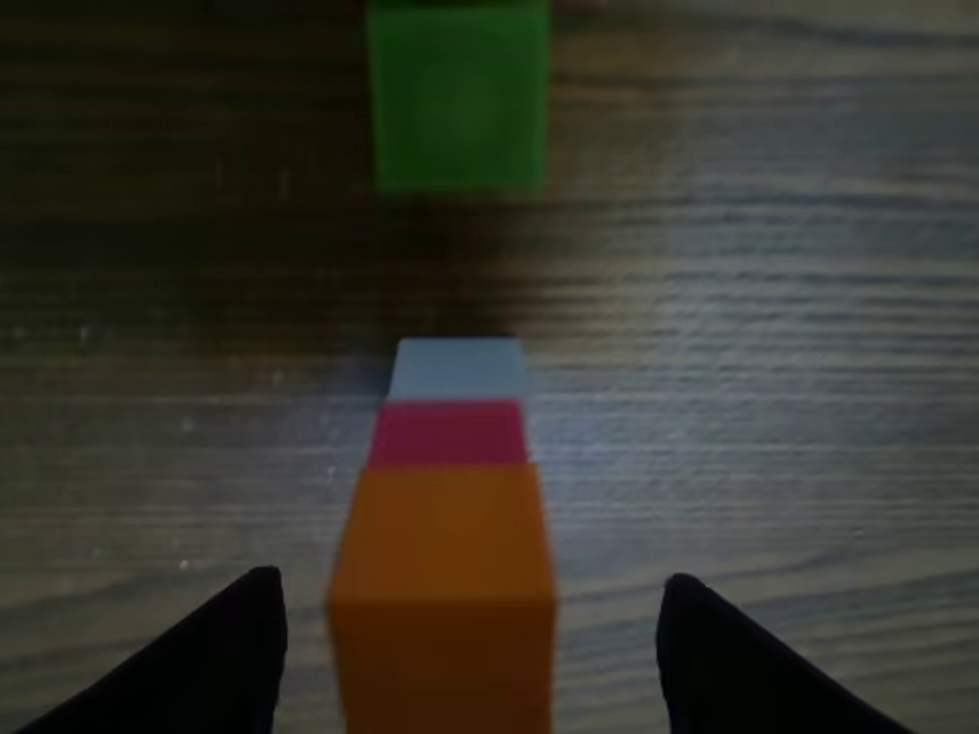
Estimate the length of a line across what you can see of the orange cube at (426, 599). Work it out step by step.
Actual span ≈ 2.5 cm
Edges: (329, 599), (553, 599)
Apparent span = 553 - 329 = 224 px
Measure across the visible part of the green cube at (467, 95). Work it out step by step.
Actual span ≈ 2.5 cm
Edges: (374, 95), (545, 95)
Apparent span = 545 - 374 = 171 px
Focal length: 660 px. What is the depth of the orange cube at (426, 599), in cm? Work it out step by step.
Depth = focal length · actual span / apparent span = 660 · 2.5 / 224 = 7.4 cm
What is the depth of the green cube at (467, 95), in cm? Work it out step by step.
Depth = focal length · actual span / apparent span = 660 · 2.5 / 171 = 9.6 cm
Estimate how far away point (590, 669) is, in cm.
18.5
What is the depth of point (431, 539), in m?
0.083
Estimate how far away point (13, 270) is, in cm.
13.4
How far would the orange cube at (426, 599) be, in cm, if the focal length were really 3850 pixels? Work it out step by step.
Depth = focal length · actual span / apparent span = 3850 · 2.5 / 224 = 43.0 cm
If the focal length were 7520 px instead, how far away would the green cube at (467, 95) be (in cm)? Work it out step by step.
Depth = focal length · actual span / apparent span = 7520 · 2.5 / 171 = 109.9 cm
